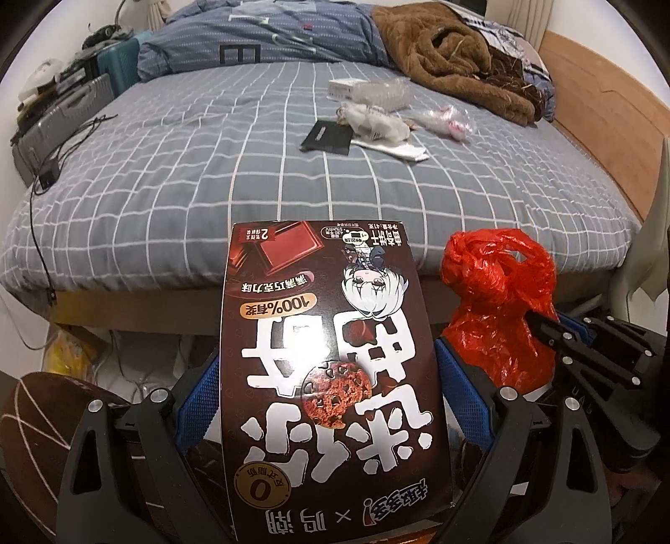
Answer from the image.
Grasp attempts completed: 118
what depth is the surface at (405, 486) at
Roughly 69mm
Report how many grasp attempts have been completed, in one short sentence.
118 grasp attempts have been completed.
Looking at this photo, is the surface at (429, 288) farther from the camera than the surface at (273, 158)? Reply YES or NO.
YES
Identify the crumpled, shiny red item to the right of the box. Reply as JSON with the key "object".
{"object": "plastic bag"}
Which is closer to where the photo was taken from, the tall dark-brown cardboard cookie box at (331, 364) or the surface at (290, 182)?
The tall dark-brown cardboard cookie box at (331, 364)
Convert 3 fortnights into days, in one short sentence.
Three fortnights are 42 days.
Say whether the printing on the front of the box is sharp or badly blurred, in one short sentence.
The printing on the front of the box is sharp enough to make out clearly.
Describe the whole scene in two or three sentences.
A black gripper with blue pads is around a dark brown box with large white Chinese characters and a picture of a cookie. Behind it is a bed with a grey and white checked cover, holding a brown fuzzy bundle, a pillow and some small packages. A crumpled red plastic bag is to the right of the box.
